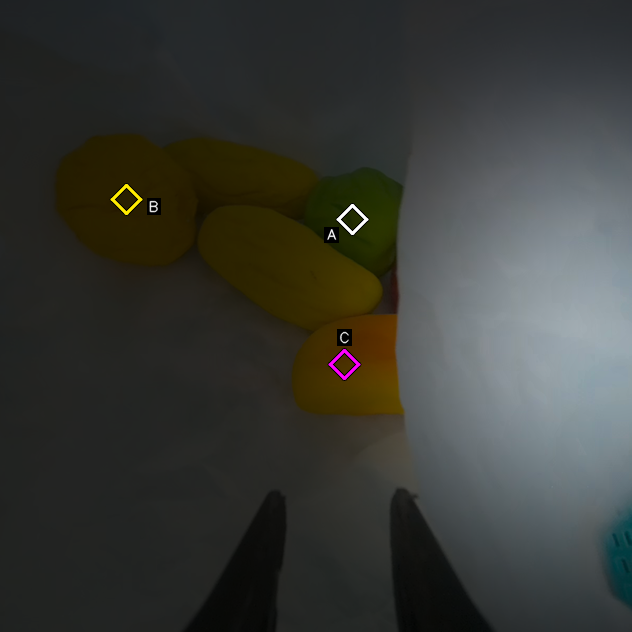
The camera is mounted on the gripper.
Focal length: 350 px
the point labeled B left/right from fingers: 11 cm left
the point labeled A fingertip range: 17 cm
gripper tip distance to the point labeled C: 11 cm
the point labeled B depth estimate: 20 cm
